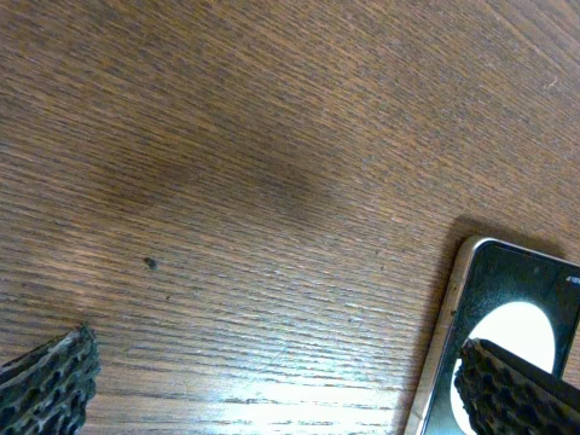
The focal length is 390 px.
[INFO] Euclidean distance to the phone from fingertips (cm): 10.2
